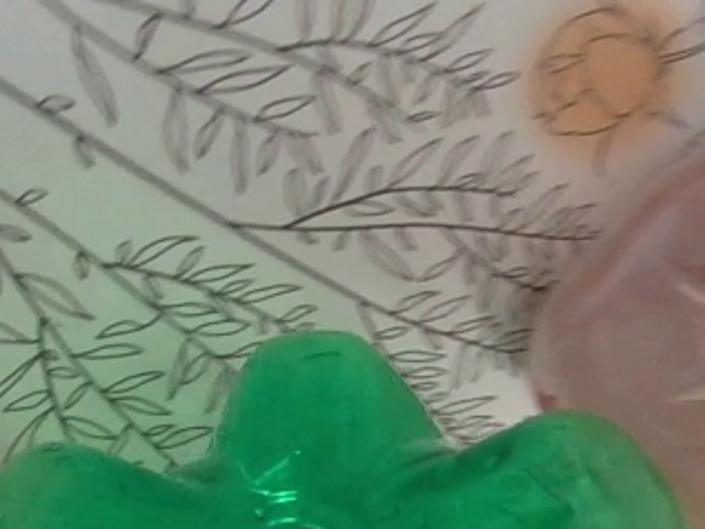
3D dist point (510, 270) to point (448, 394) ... 19 millimeters.
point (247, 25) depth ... 92 millimeters.
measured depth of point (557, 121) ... 115 millimeters.
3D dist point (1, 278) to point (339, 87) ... 42 millimeters.
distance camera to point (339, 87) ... 99 millimeters.
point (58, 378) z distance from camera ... 95 millimeters.
